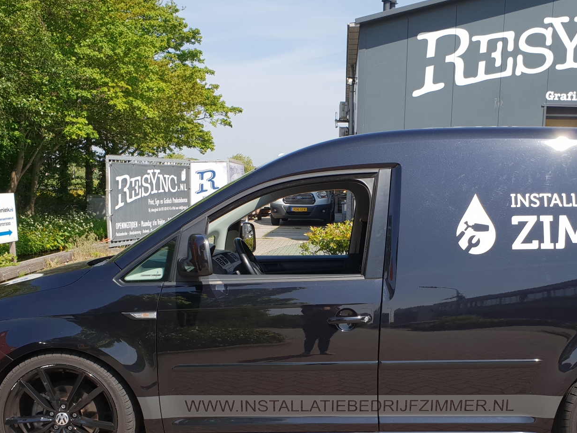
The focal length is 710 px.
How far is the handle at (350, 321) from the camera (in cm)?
324.8
